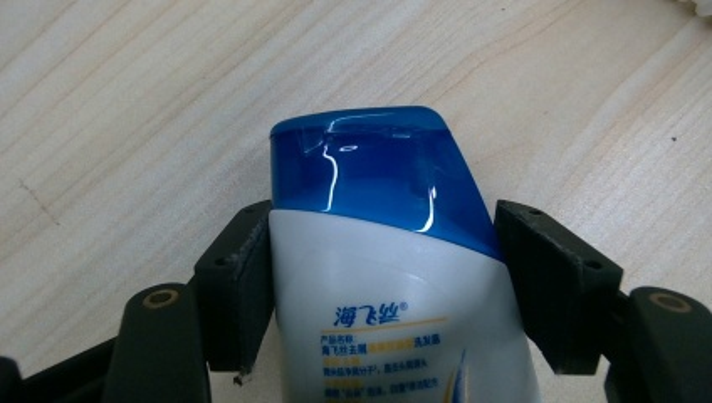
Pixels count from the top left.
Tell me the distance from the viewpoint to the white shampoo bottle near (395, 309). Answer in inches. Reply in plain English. From the viewpoint of this photo, the white shampoo bottle near (395, 309) is 2.8 in away.
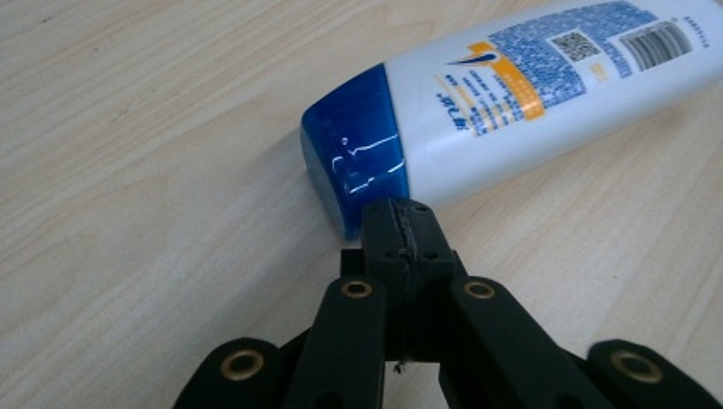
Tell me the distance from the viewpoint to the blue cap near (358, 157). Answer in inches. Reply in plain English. From the viewpoint of this photo, the blue cap near (358, 157) is 4.3 in away.
